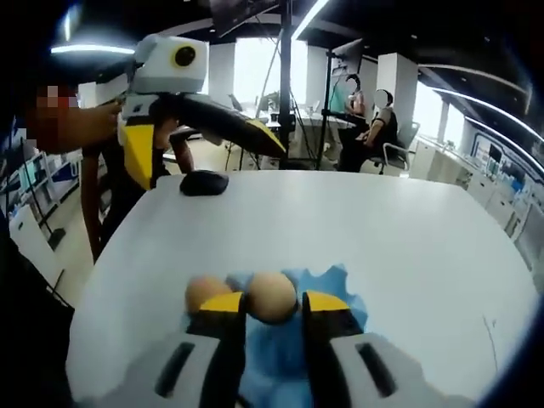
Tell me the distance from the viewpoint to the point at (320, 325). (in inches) ~2.5 inches
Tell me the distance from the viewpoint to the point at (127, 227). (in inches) ~9.0 inches
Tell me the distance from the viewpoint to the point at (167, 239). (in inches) ~8.6 inches
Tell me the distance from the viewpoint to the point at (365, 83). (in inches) ~119.7 inches
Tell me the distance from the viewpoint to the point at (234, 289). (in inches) ~5.2 inches
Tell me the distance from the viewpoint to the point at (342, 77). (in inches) ~45.4 inches
